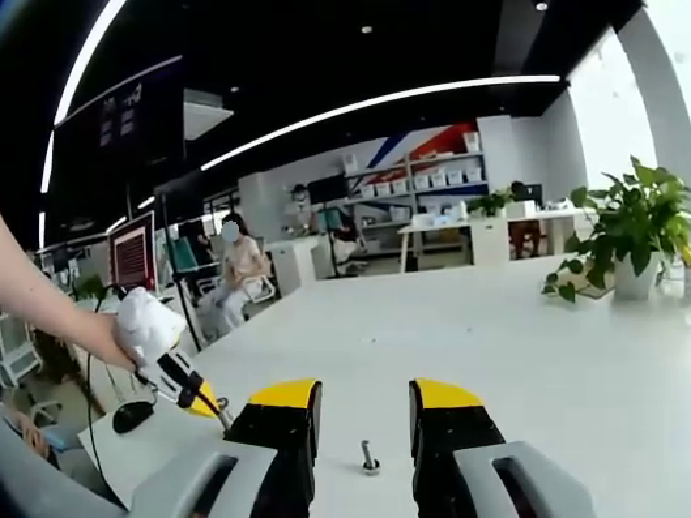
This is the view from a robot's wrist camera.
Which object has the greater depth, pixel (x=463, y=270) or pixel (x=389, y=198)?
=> Pixel (x=389, y=198).
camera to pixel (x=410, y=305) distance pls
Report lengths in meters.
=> 0.8 metres.
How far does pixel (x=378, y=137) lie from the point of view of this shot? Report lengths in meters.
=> 5.4 metres.
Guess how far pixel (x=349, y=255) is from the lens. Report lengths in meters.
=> 4.7 metres.
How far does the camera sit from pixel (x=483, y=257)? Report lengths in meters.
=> 2.6 metres.
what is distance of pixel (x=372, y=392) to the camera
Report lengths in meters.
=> 0.4 metres.
